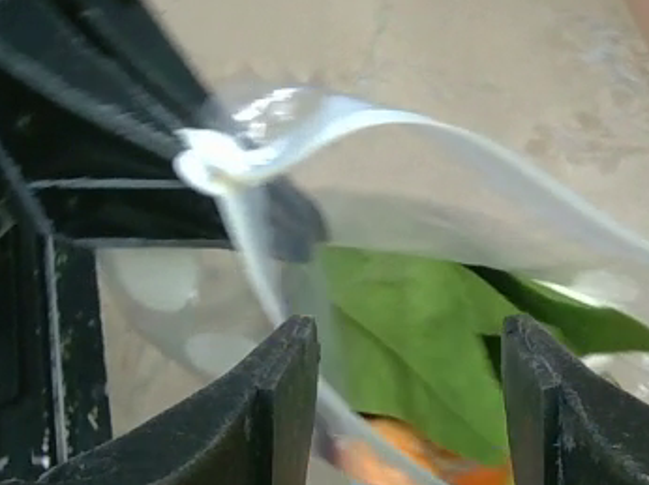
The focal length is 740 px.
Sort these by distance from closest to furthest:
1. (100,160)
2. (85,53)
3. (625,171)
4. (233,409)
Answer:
1. (233,409)
2. (85,53)
3. (100,160)
4. (625,171)

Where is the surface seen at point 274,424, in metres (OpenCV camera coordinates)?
(-0.007, 0.025, 0.101)

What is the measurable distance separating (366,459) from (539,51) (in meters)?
0.372

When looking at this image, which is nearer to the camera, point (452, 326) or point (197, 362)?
point (452, 326)

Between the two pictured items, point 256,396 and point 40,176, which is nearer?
point 256,396

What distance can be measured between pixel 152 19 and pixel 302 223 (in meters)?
0.065

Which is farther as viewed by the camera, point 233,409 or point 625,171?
point 625,171

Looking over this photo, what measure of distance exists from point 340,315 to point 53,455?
29.0 cm

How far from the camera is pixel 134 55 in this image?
189mm

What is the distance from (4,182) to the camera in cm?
21.1

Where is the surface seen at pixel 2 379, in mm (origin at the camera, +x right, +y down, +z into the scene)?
(-189, 81, 458)

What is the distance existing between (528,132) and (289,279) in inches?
12.33

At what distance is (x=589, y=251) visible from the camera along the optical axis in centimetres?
19.7

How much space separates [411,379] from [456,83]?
0.317 metres

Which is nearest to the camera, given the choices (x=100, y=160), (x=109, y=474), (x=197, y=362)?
(x=109, y=474)

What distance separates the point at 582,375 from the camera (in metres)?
0.103

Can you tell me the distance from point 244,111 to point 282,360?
0.300 feet

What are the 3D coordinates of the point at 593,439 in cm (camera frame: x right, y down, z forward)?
(3.0, 2.2, 8.0)

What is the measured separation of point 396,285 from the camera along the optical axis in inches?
8.78

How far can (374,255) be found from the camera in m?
0.224

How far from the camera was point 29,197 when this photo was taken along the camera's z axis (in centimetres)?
21.1

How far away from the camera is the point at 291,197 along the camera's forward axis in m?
0.195

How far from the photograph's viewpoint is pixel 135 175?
0.202 meters
